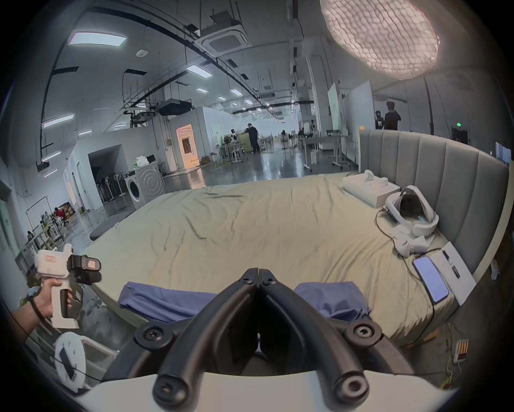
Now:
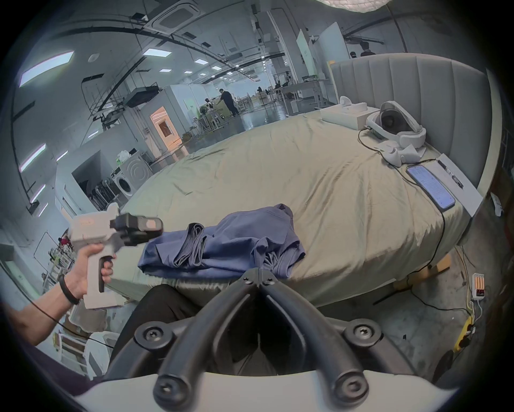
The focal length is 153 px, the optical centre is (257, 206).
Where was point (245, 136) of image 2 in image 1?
[265, 187]
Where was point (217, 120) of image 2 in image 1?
[237, 152]
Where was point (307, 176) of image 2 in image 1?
[323, 258]
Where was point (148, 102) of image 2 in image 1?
[178, 116]
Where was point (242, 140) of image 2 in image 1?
[262, 192]
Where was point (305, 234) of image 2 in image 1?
hidden
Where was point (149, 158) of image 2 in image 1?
[164, 169]
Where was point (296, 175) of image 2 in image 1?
[313, 254]
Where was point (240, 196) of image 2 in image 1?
[256, 263]
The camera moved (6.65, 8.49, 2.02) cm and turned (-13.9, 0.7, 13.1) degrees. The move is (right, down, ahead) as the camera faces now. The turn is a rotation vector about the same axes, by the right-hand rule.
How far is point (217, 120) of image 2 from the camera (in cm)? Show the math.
In image 1: (237, 152)
Lens distortion: too large to triangulate
Depth ≈ 563.2 cm
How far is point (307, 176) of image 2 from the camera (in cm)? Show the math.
In image 1: (323, 258)
Lens distortion: too large to triangulate
Depth ≈ 40.2 cm
